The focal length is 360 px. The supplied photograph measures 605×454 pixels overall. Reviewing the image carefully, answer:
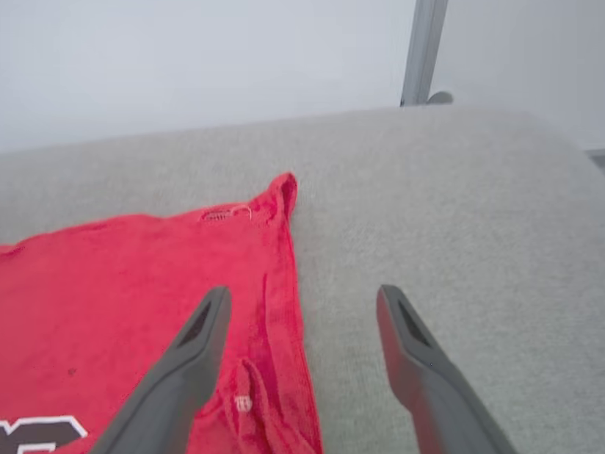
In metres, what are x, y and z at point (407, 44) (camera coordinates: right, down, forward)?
(0.150, -0.259, 0.521)

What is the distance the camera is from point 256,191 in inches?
12.30

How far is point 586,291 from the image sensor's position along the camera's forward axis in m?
0.239

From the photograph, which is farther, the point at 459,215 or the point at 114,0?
the point at 114,0

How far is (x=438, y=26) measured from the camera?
511mm

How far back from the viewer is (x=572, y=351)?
0.213 meters

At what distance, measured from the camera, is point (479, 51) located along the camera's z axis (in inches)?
21.99

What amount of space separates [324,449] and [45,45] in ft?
1.826

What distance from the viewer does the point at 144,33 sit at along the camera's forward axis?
0.463m

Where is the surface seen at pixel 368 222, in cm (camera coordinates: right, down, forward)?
(5.2, -0.4, 28.4)

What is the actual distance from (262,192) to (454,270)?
6.34 inches

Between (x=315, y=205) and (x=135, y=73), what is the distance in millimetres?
366

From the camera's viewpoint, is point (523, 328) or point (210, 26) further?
point (210, 26)

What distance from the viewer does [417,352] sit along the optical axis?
0.082 m

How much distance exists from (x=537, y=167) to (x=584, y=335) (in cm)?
16.5

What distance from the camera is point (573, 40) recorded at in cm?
56.8

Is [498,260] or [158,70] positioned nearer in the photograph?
[498,260]

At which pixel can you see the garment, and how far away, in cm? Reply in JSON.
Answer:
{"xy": [83, 300], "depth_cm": 24.0}
